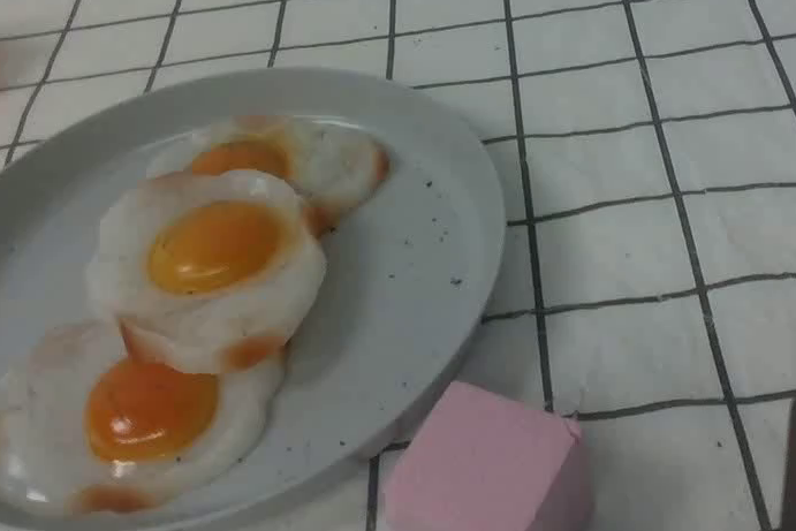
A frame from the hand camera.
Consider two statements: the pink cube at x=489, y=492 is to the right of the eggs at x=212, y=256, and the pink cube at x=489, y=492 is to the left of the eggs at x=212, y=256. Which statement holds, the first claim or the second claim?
The first claim
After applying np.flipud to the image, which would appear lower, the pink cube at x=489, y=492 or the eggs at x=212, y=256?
The eggs
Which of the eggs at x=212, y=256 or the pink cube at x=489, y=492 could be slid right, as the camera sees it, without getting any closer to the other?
The pink cube
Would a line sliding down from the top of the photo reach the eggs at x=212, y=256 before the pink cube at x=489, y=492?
Yes
